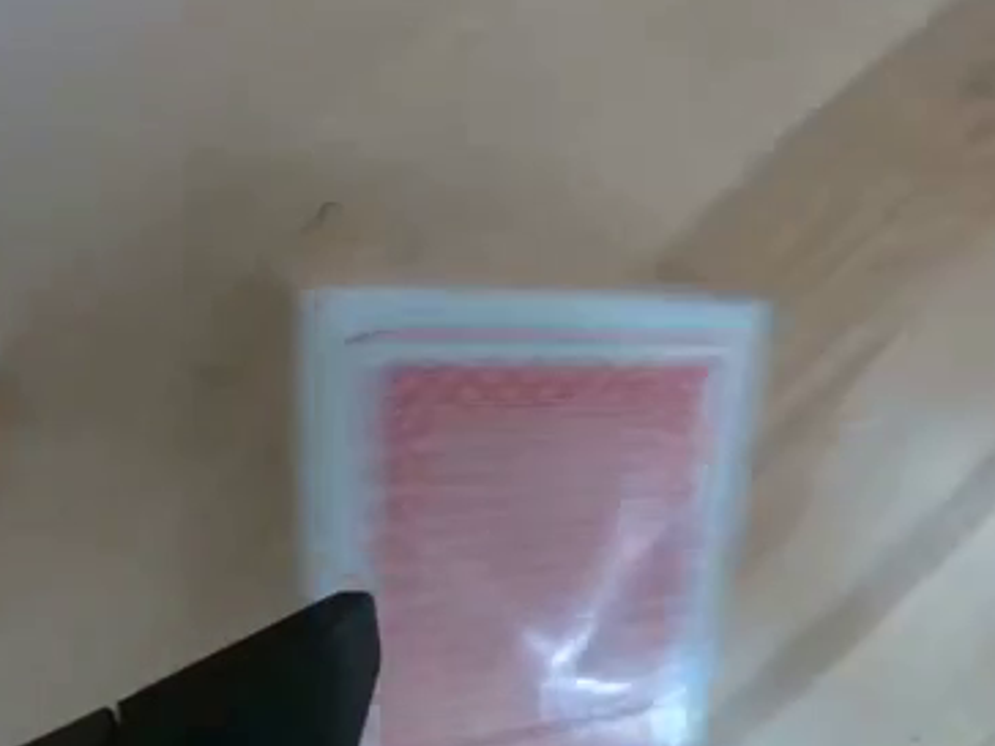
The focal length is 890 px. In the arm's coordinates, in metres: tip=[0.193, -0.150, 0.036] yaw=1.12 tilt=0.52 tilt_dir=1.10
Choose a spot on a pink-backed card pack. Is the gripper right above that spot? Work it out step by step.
Pink-backed card pack: pixel (526, 419)
Going straight down, the gripper lands at: (547, 512)
Offset right in the image ≈ -0.004 m
Offset up in the image ≈ 0.017 m
Image right, in the arm's axes = (cos(yaw), sin(yaw)) = (cos(1.12), sin(1.12)) = (0.436, 0.900)
Image up, in the arm's axes = (-sin(yaw), cos(yaw)) = (-0.900, 0.436)
Move = offset right · image right + offset up · image up = -0.004 · (0.436, 0.900) + 0.017 · (-0.900, 0.436) = (-0.017, 0.004) m
Goal = tip + move = (0.193, -0.150) + (-0.017, 0.004) = (0.176, -0.146) m
Distance to move = √((-0.017)² + 0.004²) = 0.017 m
Lined up (within 0.02 m)? 0.017 < 0.02, so yes
